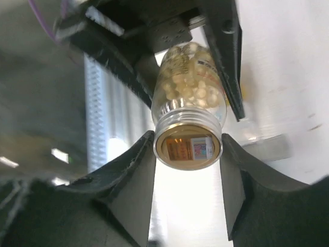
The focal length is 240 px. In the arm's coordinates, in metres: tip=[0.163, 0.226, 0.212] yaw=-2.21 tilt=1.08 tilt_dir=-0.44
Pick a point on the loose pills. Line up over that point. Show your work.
Loose pills: pixel (187, 81)
Where the gripper would land: (188, 137)
Offset right in the image ≈ 0.002 m
Offset up in the image ≈ 0.035 m
Image right, in the arm's axes = (cos(yaw), sin(yaw)) = (cos(-2.21), sin(-2.21)) = (-0.597, -0.803)
Image up, in the arm's axes = (-sin(yaw), cos(yaw)) = (0.803, -0.597)
Move = offset right × image right + offset up × image up = 0.002 × (-0.597, -0.803) + 0.035 × (0.803, -0.597) = (0.027, -0.023) m
Goal = tip + move = (0.163, 0.226) + (0.027, -0.023) = (0.190, 0.203) m
Distance to move = √(0.027² + (-0.023)²) = 0.035 m
Lined up to begin with (within 0.02 m)? 0.035 ≥ 0.02, so no
